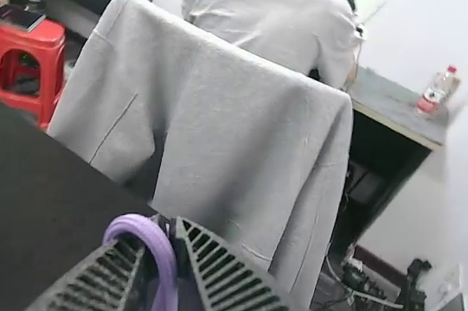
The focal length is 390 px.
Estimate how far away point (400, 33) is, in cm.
164.1
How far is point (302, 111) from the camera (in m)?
0.619
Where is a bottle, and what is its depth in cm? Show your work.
Position in the image: (443, 84)
Endpoints: (429, 85), (446, 96)
Size in the image = sqrt((446 - 429)^2 + (96 - 85)^2) = 20 px
Physical size: about 7.8 cm
Distance from the camera = focal length * physical size / size in the image = 390 * 7.8 / 20 = 152.1 cm
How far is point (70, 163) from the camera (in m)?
0.635
